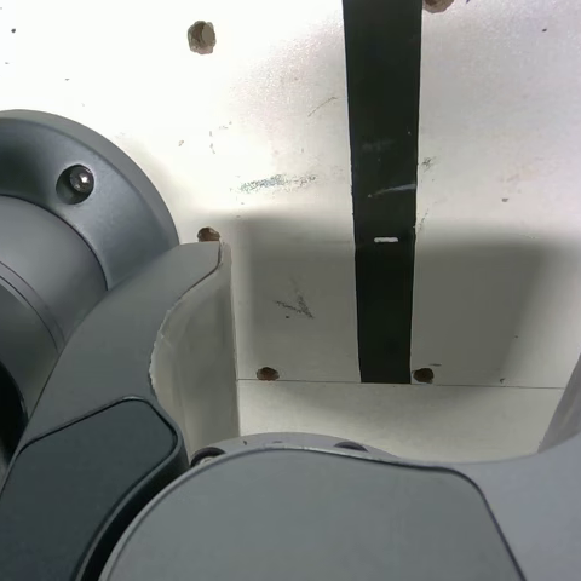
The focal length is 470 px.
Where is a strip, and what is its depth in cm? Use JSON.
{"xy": [383, 183], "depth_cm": 15.1}
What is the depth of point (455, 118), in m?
0.14
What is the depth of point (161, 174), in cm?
16.6
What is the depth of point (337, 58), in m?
0.13
